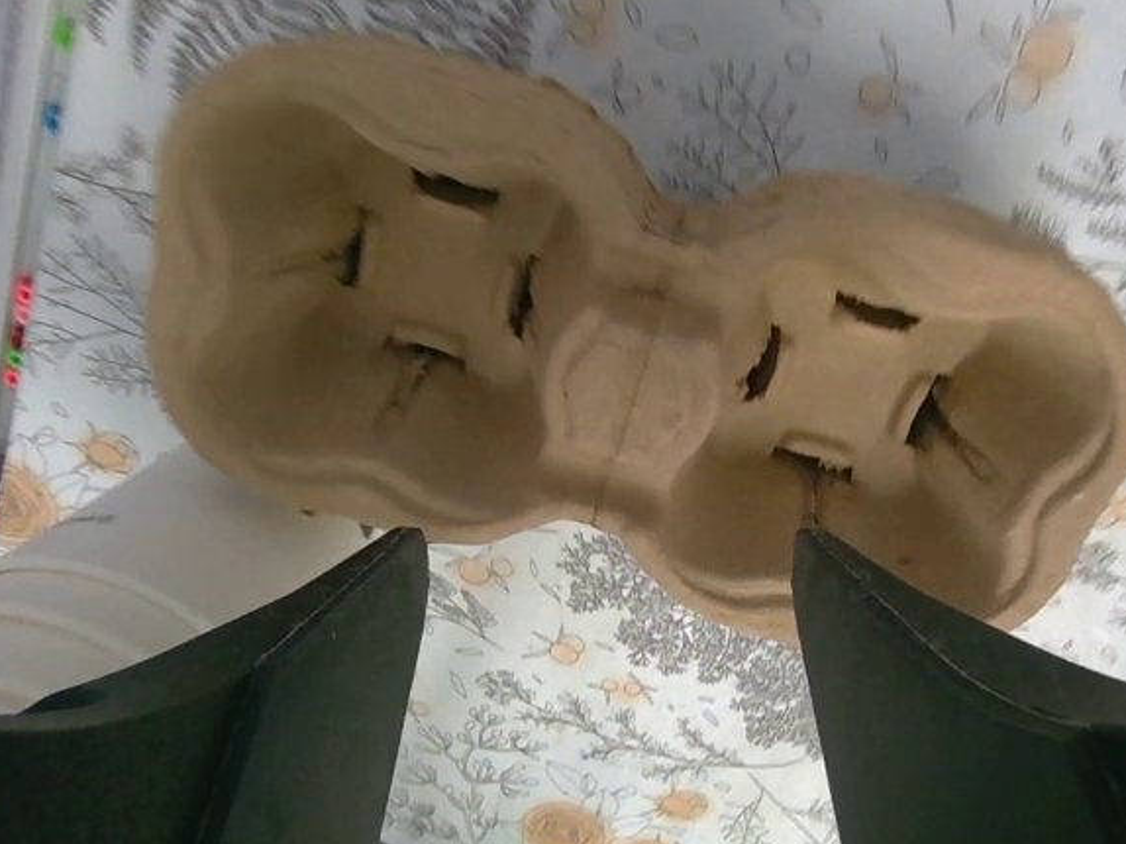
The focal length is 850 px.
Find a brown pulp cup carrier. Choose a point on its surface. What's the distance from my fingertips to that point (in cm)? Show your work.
Where the fingertips would meet: at (613, 535), depth: about 14.9 cm
Brown pulp cup carrier: at (485, 346), depth: about 21.9 cm
Ahead = object depth - fingertip depth = 21.9 - 14.9 = 7.0 cm
Right of the fingertips: about -3.4 cm
Down from the fingertips: about -4.0 cm
Distance = sqrt(ahead^2 + right^2 + down^2) = sqrt(7.0^2 + (-3.4)^2 + (-4.0)^2) = 8.7 cm
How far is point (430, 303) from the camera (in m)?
0.217
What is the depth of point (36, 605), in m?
0.165
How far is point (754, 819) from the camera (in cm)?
35.3
